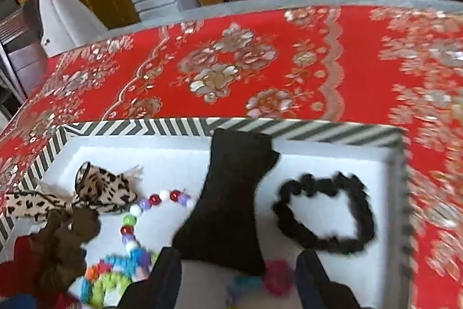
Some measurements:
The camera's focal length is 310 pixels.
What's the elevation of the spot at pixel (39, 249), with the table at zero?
3 centimetres

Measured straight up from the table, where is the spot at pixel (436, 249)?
0 centimetres

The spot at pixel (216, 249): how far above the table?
2 centimetres

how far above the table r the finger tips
6 centimetres

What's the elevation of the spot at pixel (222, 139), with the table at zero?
3 centimetres

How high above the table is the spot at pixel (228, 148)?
3 centimetres

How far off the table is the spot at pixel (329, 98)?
0 centimetres

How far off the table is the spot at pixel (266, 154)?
2 centimetres

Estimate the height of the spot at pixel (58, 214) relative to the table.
3 centimetres

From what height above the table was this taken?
19 centimetres

